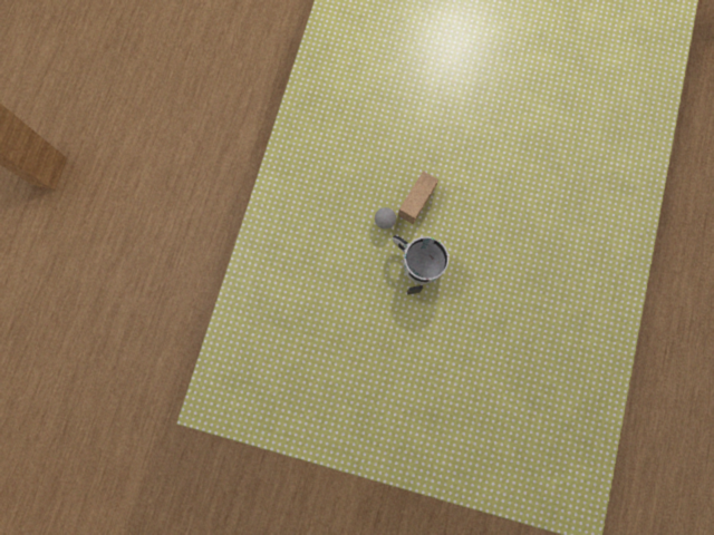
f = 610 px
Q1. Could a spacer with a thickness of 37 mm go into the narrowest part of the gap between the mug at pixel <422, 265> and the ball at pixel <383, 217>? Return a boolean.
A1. False

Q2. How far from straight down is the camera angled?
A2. 12°

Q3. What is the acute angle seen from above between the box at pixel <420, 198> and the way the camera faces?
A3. 30°

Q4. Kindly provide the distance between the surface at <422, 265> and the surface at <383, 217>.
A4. 123 mm

